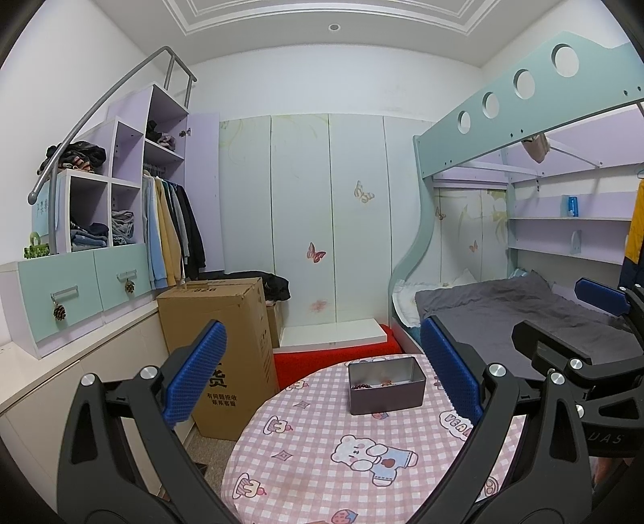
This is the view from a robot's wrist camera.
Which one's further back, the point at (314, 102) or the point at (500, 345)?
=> the point at (314, 102)
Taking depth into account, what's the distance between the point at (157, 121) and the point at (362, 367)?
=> 1.89 m
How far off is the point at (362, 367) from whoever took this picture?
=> 0.47 m
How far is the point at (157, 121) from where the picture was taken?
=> 1.30 m
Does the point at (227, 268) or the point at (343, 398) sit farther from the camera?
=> the point at (227, 268)
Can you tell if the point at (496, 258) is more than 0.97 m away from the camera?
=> yes
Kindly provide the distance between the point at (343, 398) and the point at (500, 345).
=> 0.83 m
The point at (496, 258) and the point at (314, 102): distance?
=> 1.85 m
